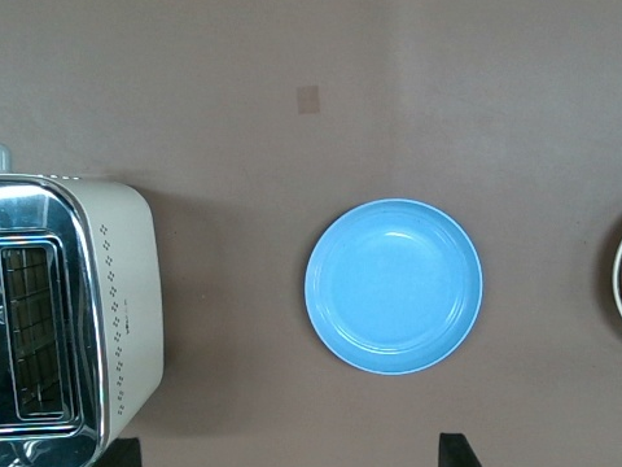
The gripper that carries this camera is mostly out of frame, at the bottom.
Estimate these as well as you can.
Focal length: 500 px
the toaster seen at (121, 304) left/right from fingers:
left by 6.6 inches
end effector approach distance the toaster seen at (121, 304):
10.8 inches
